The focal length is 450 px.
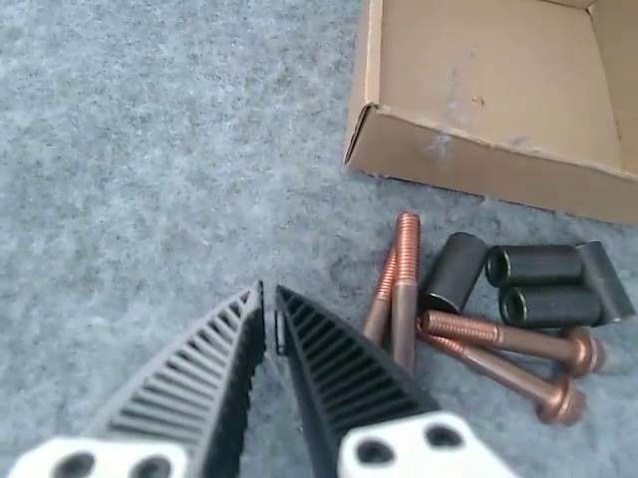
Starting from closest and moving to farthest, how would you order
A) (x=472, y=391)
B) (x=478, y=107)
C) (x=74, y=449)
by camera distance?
(x=74, y=449)
(x=472, y=391)
(x=478, y=107)

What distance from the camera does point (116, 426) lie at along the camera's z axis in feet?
0.262

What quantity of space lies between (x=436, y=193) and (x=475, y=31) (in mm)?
100

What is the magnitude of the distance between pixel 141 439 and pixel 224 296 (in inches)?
3.22

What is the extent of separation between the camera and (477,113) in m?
0.206

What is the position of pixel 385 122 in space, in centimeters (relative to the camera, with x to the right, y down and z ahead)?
(2.4, -4.2, 15.7)

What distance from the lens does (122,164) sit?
0.171 m

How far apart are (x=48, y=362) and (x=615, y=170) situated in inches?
7.93

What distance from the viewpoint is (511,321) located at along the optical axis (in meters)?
0.164

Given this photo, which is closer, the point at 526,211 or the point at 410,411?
the point at 410,411

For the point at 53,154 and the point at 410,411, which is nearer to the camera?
the point at 410,411

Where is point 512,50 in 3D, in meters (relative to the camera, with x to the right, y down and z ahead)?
(0.097, -0.095, 0.224)

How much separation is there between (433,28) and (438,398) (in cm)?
17.4

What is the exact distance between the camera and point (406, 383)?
9.1cm

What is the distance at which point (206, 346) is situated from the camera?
10.2 centimetres

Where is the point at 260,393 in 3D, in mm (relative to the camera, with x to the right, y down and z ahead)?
(-18, 49, 147)

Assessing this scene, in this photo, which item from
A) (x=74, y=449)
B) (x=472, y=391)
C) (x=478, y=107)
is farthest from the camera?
(x=478, y=107)

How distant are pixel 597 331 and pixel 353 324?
0.093 meters

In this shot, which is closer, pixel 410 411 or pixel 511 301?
pixel 410 411

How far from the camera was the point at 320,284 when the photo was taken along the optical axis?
16.3 centimetres

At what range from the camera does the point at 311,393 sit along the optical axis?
0.301ft

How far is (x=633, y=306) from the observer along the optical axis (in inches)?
6.92

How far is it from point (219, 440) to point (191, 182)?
0.111 metres
